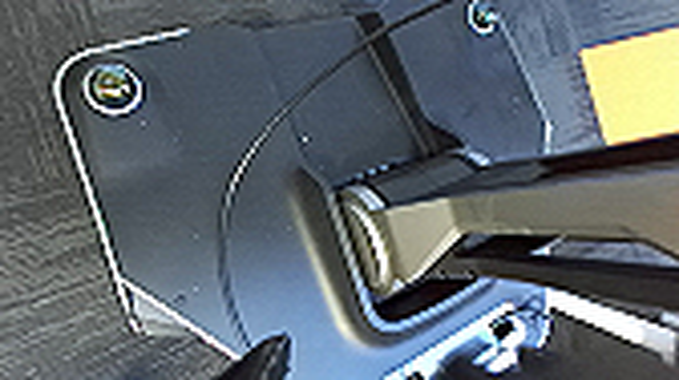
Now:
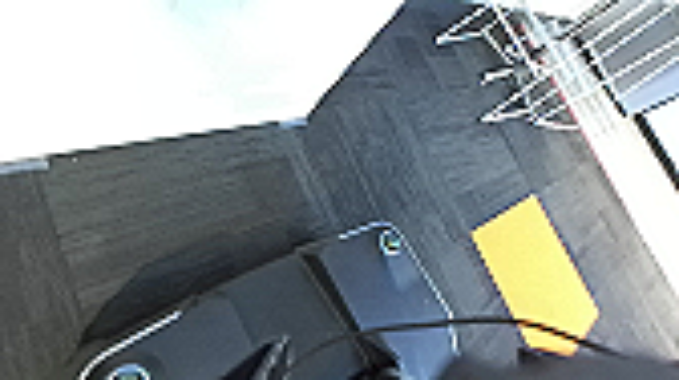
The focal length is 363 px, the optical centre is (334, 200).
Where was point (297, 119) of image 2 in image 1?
out of view
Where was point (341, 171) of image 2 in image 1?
out of view
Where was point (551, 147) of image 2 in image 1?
out of view
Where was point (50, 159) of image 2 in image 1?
out of view
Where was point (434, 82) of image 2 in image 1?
out of view
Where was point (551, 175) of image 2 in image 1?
out of view
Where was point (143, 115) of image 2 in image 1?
out of view
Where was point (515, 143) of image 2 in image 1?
out of view
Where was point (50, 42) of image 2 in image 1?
out of view
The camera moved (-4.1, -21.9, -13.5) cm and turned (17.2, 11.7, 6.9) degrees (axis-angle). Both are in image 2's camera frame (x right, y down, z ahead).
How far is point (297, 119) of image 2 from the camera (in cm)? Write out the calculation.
Same point in image 1: out of view, so can't triangulate
Depth ≈ 118.9 cm
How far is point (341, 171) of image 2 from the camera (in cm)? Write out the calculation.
Same point in image 1: out of view, so can't triangulate
Depth ≈ 120.8 cm
